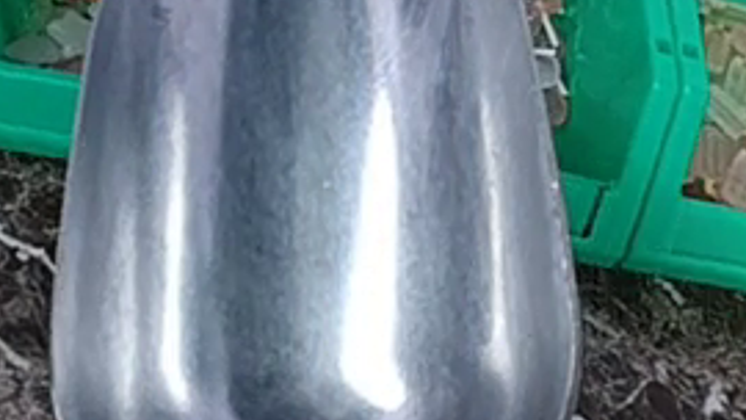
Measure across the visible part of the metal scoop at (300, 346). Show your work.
True size ~ 5.6 cm
Opposite edges: (53, 346), (576, 346)
Apparent size = 576 - 53 = 523 px
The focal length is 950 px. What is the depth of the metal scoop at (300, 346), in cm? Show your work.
Depth = focal length * true size / apparent size = 950 * 5.6 / 523 = 10.2 cm
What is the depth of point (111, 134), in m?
0.107
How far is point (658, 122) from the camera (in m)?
0.294
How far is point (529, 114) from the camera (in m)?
0.107
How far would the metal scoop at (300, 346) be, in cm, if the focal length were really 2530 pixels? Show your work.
Depth = focal length * true size / apparent size = 2530 * 5.6 / 523 = 27.1 cm
